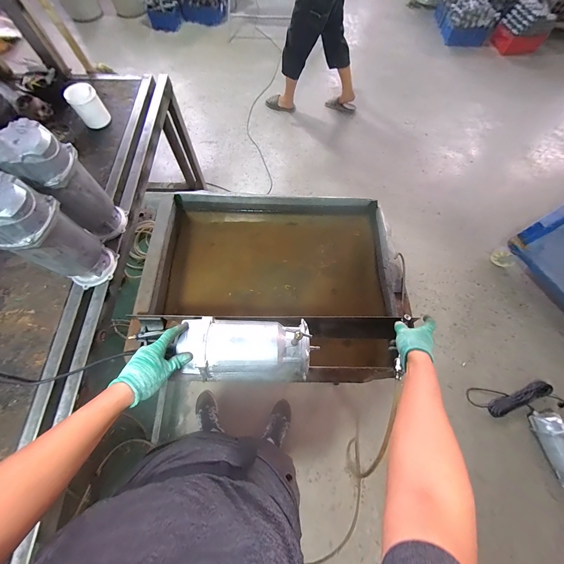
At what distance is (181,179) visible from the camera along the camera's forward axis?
190.8 cm

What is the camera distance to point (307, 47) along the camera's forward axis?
1.79 m

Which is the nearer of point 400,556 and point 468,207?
point 400,556

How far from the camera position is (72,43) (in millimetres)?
1020

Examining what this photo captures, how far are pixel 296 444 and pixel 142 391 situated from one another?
3.816 feet

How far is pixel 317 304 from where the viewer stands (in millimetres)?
890

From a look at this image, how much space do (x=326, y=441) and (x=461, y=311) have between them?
1156mm

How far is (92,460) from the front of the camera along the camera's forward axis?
120.5cm

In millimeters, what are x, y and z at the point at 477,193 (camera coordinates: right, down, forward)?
(1566, -708, 1972)

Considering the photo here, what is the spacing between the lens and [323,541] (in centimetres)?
113.2

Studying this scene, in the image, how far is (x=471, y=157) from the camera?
6.802ft

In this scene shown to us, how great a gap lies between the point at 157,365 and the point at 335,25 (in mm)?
2400

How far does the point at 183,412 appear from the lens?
130.7cm

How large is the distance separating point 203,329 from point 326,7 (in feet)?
7.26

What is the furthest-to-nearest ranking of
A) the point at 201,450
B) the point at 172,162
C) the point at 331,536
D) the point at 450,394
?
the point at 172,162 > the point at 450,394 > the point at 331,536 > the point at 201,450

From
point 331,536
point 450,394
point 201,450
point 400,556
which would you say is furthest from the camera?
point 450,394

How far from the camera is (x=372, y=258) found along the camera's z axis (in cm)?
82.0

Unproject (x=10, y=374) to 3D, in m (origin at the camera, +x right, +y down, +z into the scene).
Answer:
(-0.692, 0.236, 0.630)

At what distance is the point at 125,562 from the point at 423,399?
43.6 cm

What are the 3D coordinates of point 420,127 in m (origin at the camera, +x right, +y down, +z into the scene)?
(1.225, -1.369, 2.183)

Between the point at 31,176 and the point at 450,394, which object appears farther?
the point at 450,394

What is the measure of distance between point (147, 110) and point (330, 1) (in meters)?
1.53

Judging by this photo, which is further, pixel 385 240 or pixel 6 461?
pixel 385 240
